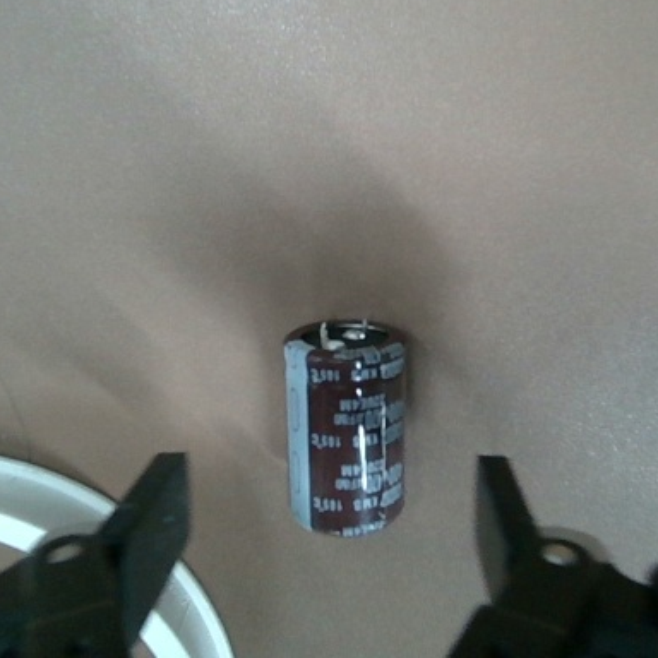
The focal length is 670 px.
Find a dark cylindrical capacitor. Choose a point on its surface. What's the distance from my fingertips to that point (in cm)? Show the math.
Where the fingertips would meet: at (330, 505), depth ≈ 16.4 cm
Dark cylindrical capacitor: at (345, 365), depth ≈ 15.4 cm
Ahead = object depth − fingertip depth = 15.4 − 16.4 = -1.0 cm
Right of the fingertips ≈ 0.4 cm
Down from the fingertips ≈ -3.6 cm
Distance = √(ahead² + right² + down²) = √((-1.0)² + 0.4² + (-3.6)²) = 3.8 cm
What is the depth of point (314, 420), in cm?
15.6
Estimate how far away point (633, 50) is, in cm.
16.5
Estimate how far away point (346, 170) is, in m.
0.171
